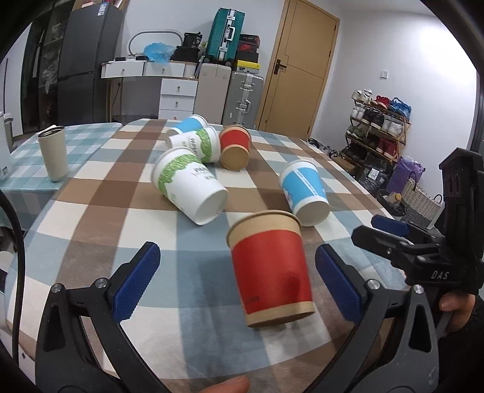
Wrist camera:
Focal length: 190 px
the green-print cup at (178,173) breadth:
5.8 cm.
the green-print cup at (178,173) real-world length:
10.2 cm.
the green-print cup at (178,173) observed depth:
20.4 cm.
the green-print cup at (178,173) distance from the red-banded kraft paper cup at (264,242):
12.5 cm.
